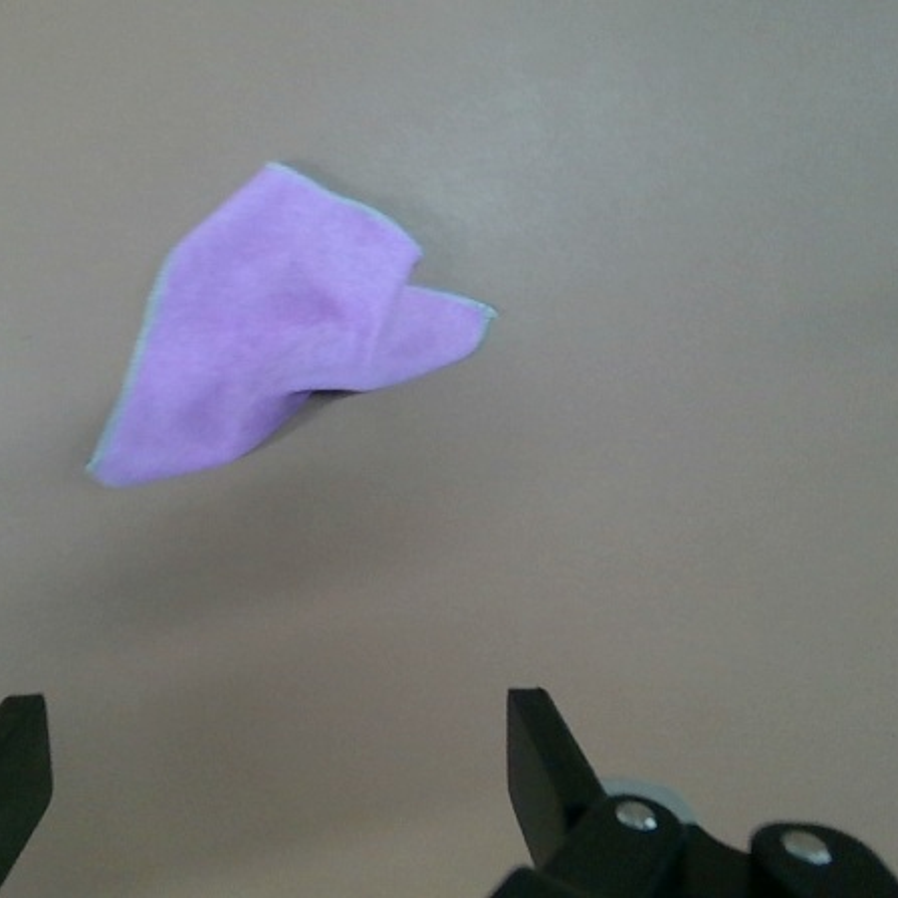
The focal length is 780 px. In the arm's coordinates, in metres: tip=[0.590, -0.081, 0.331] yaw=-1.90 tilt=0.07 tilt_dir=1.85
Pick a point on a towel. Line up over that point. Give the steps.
Towel: at (282, 326)
Where the gripper would land: (343, 429)
Offset right in the image: about -0.037 m
Offset up in the image: about 0.067 m
Image right, in the arm's axes = (cos(yaw), sin(yaw)) = (cos(-1.90), sin(-1.90)) = (-0.323, -0.946)
Image up, in the arm's axes = (-sin(yaw), cos(yaw)) = (0.946, -0.323)
Move = offset right * image right + offset up * image up = -0.037 * (-0.323, -0.946) + 0.067 * (0.946, -0.323) = (0.075, 0.013) m
Goal = tip + move = (0.590, -0.081) + (0.075, 0.013) = (0.665, -0.068) m
Distance to move = sqrt(0.075^2 + 0.013^2) = 0.076 m
Lined up already (within 0.02 m)? 0.076 >= 0.02, so no
